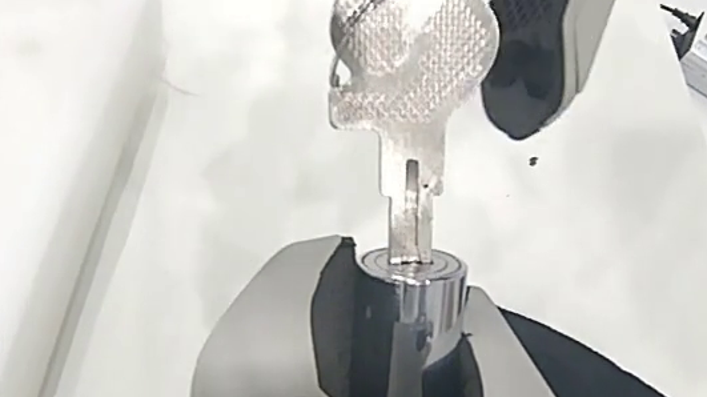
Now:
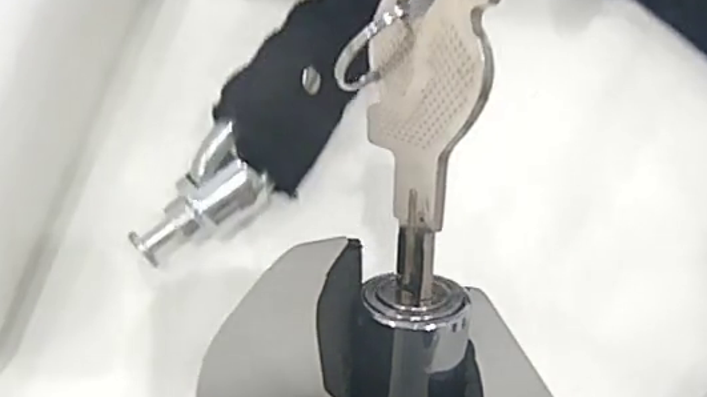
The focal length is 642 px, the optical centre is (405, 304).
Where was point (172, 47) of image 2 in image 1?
out of view
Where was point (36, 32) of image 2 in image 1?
out of view
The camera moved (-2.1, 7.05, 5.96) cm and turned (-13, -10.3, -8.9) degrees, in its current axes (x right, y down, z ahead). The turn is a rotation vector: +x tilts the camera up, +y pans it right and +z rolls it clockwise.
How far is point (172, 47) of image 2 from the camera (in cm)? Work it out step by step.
In image 1: out of view, so can't triangulate
Depth by eye ≈ 17.3 cm
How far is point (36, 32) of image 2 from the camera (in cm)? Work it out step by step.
In image 1: out of view, so can't triangulate
Depth by eye ≈ 13.0 cm
